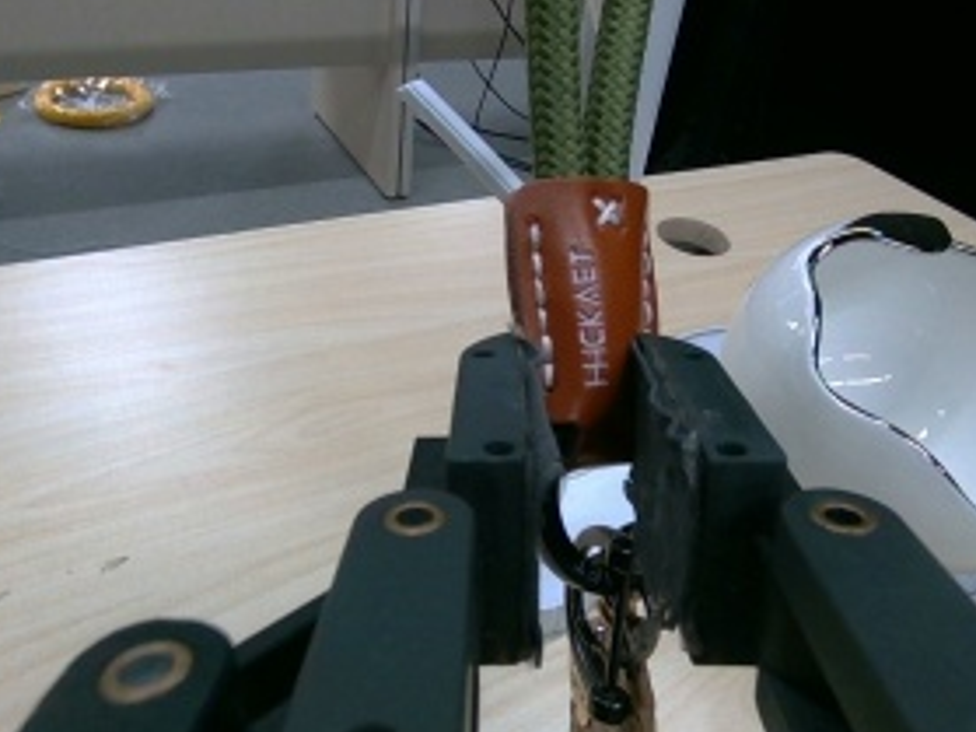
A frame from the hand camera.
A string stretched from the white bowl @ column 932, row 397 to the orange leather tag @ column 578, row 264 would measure 27.7 cm.
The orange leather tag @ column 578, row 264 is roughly 2.2 cm across.
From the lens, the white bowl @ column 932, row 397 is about 32.6 cm away.
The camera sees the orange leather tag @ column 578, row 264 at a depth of 10.9 cm.
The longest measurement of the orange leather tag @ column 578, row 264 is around 4.1 cm.
